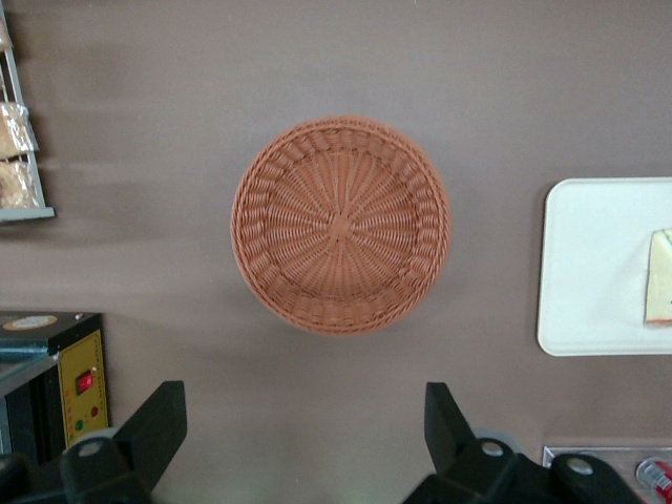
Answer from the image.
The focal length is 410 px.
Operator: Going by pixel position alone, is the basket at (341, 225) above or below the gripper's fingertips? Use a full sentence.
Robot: The basket at (341, 225) appears above the gripper's fingertips in the image.
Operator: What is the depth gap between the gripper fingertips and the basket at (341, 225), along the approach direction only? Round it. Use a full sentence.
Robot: Moving straight along its axis, the tool tip reaches the level of the basket at (341, 225) after 0.43 m.
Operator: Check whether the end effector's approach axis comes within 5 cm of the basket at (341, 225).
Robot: yes
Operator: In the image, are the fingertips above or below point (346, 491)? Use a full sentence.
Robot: In the image, the fingertips are above point (346, 491).
